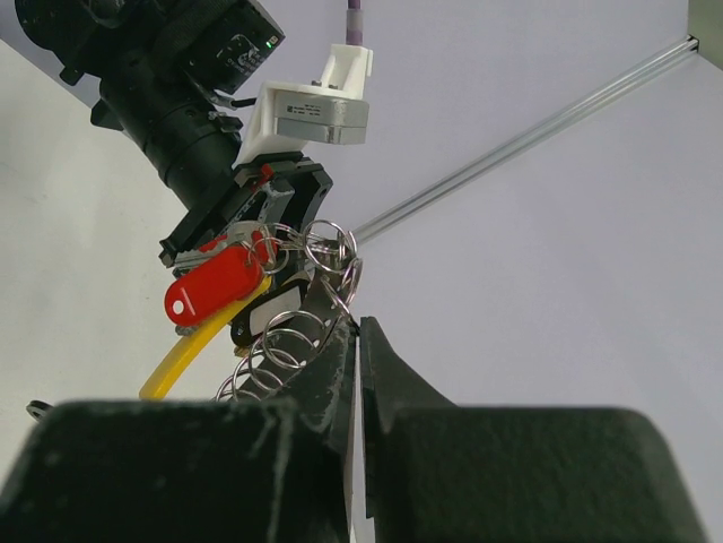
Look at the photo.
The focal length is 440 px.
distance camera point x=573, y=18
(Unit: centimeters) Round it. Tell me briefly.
The camera is separated from point x=573, y=18 by 77 cm.
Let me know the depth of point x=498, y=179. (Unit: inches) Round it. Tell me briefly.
The distance from the camera to point x=498, y=179 is 37 in.
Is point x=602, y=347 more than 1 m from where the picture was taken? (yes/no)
no
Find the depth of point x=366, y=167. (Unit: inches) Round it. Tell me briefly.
From the viewpoint of this photo, point x=366, y=167 is 37 in away.
